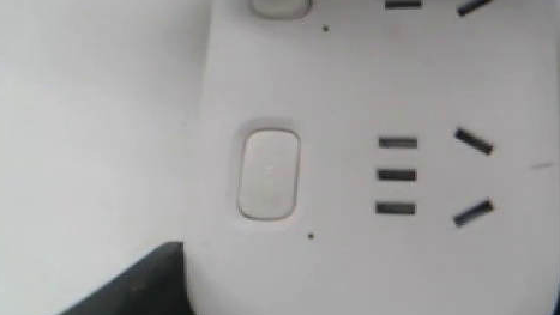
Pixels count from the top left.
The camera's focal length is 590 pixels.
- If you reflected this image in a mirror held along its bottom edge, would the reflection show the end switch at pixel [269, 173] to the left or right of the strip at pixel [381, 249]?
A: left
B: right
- A
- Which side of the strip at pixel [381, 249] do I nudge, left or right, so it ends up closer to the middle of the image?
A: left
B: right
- B
